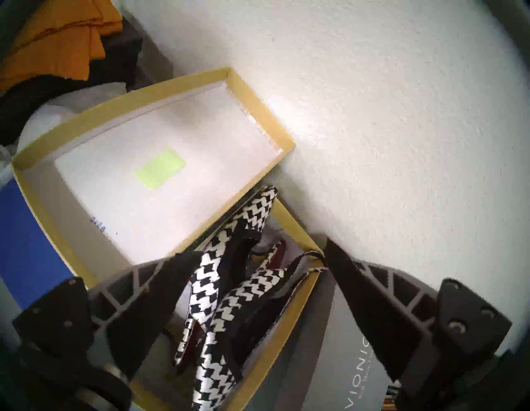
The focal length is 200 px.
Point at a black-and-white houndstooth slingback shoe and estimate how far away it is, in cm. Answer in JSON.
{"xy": [223, 261], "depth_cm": 21.0}
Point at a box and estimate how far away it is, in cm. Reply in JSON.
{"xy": [105, 220], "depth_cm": 16.3}
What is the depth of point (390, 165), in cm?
23.7
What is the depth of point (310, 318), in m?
0.255
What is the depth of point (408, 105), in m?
0.184
